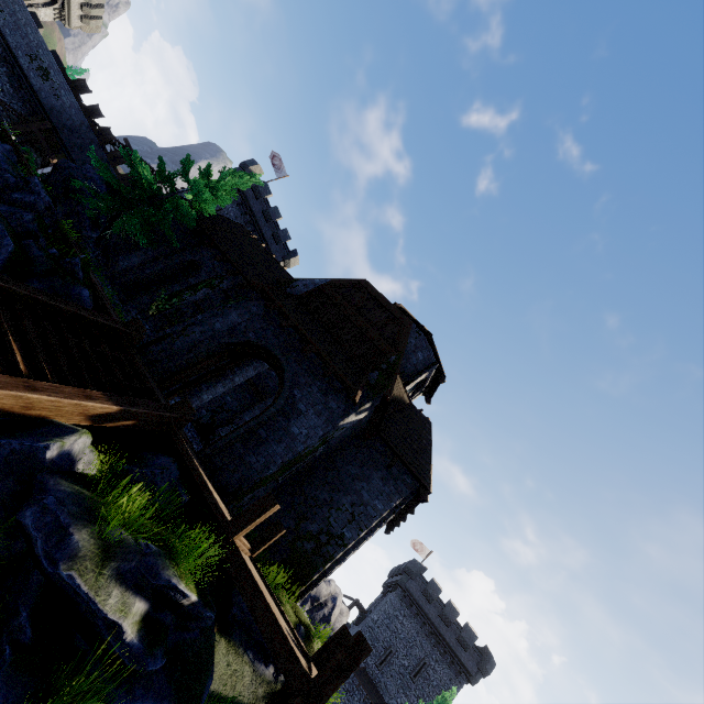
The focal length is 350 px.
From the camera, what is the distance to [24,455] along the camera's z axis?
16.1 feet

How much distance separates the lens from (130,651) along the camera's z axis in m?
4.66

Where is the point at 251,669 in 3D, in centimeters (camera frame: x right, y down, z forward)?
(-232, 733, 812)

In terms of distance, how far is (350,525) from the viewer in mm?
12375

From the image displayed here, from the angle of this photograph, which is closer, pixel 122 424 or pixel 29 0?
pixel 122 424

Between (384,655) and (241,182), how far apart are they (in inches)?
1723

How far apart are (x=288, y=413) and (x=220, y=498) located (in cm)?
314

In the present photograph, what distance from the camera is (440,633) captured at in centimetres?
3644

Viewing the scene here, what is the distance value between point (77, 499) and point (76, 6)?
1955 inches

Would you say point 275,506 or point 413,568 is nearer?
point 275,506

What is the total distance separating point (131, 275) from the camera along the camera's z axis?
712 inches

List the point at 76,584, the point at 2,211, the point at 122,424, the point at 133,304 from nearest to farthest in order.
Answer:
the point at 76,584
the point at 122,424
the point at 2,211
the point at 133,304

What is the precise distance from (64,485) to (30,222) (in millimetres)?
7887

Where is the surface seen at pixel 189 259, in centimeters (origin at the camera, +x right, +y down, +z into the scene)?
(-878, -503, 1905)

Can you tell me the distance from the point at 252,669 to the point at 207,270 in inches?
662

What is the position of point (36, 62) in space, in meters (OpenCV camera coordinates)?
(-26.61, -24.47, 29.72)

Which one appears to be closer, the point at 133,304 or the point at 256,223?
the point at 133,304

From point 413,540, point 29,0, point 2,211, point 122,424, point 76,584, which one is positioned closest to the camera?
point 76,584

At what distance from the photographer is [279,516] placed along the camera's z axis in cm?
1230

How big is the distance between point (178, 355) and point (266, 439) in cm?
446

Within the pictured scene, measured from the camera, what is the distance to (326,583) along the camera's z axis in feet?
57.1

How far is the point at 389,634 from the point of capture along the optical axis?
3634 centimetres

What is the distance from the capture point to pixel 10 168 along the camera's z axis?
34.8 feet
